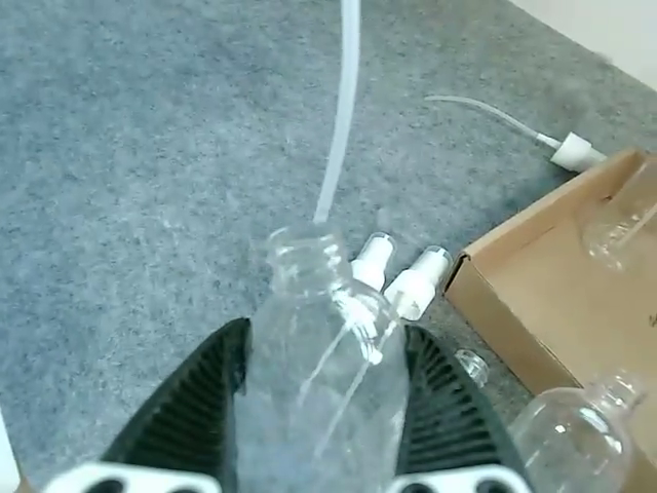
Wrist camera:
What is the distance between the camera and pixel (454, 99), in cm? Estimated at 36 centimeters.
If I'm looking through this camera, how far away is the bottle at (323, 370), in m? It's roughly 0.12 meters from the lens.
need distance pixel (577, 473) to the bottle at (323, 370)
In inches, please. Around 5 inches, point to point.
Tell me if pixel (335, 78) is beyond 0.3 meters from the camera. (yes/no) Yes.
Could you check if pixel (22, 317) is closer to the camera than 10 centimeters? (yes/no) No.
